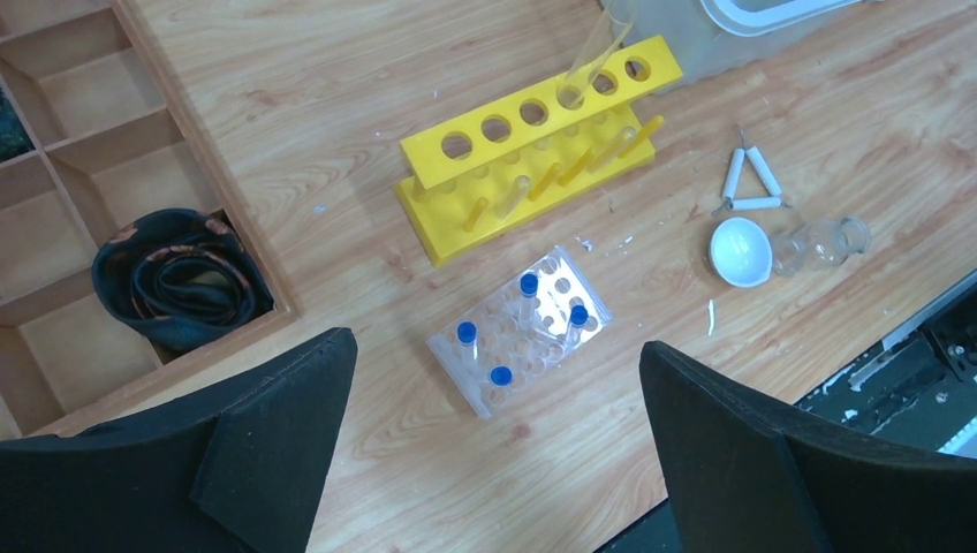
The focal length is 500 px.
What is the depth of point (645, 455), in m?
0.429
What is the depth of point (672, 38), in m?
0.404
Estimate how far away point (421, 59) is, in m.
0.446
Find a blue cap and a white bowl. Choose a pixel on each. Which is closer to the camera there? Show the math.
Blue cap: pixel (500, 375), depth ≈ 33.5 cm
White bowl: pixel (741, 252), depth ≈ 46.1 cm
Comparison: 33.5 < 46.1
Answer: blue cap
